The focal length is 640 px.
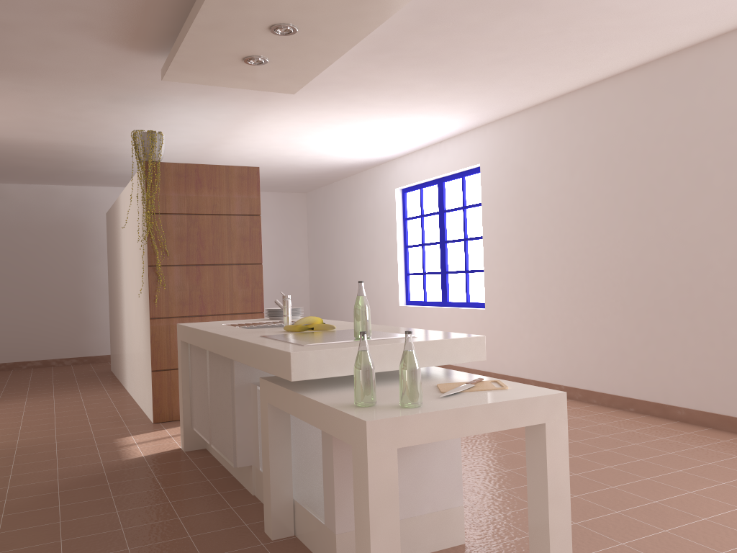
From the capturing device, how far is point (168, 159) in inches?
288

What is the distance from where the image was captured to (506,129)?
5905 mm

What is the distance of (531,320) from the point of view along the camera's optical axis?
567 centimetres

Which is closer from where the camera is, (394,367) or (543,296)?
(394,367)

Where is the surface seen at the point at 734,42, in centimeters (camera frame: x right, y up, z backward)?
(226, 145, -394)

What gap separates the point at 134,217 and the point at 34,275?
13.5 feet

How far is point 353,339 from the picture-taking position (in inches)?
99.3

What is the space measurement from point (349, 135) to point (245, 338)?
4007 mm

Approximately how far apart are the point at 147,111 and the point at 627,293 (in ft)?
13.4

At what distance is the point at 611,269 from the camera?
191 inches

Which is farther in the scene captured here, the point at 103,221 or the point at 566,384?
the point at 103,221

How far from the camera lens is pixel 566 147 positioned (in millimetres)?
5236

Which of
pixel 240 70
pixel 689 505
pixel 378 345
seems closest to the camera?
pixel 378 345

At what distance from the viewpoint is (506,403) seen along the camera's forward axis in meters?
1.99

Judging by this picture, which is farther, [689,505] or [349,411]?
[689,505]

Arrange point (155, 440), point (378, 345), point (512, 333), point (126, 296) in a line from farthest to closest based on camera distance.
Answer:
point (126, 296) → point (512, 333) → point (155, 440) → point (378, 345)

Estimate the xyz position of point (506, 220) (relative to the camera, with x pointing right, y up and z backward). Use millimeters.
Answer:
(1283, 519, -5943)

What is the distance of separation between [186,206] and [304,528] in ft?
10.3

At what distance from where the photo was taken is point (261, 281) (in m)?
5.25

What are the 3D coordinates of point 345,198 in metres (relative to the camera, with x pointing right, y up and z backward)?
(-0.32, 1.11, -9.11)

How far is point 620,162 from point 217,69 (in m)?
2.95

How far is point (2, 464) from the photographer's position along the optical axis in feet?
12.6

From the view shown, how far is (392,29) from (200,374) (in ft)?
7.58
